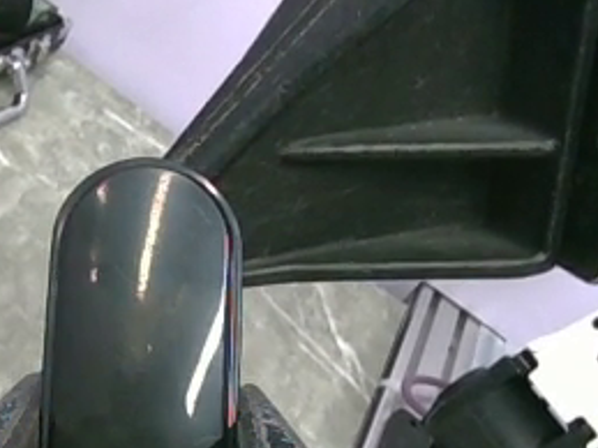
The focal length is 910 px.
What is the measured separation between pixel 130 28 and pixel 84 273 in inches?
28.31

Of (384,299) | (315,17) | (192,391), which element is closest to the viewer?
(192,391)

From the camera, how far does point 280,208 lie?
161mm

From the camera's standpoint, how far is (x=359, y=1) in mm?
152

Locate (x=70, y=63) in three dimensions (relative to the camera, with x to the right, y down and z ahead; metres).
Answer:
(-0.201, -0.140, 0.785)

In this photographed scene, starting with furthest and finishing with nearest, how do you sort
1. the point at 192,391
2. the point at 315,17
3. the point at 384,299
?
the point at 384,299
the point at 315,17
the point at 192,391

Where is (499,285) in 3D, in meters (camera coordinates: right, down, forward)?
(0.175, 0.056, 0.827)

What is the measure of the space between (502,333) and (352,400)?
0.233 metres

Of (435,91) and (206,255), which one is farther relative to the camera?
(435,91)

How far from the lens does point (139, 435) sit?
0.116 m

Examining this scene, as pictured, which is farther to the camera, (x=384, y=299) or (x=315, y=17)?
(x=384, y=299)

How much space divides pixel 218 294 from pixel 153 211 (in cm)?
1.5

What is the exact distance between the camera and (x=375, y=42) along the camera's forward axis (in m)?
0.156

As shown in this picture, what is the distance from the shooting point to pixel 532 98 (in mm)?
167

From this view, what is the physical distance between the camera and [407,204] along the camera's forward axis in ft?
0.564

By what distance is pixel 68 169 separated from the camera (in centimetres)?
67.2

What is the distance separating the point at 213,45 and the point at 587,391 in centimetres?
44.4

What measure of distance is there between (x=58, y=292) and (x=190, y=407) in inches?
0.94

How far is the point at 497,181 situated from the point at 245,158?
0.167 ft

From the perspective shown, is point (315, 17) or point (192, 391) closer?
point (192, 391)

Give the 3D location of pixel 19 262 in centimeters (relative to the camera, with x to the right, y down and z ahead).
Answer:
(-18.2, 2.5, 57.2)

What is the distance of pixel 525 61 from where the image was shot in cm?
16.6

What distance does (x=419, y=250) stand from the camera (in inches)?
6.77
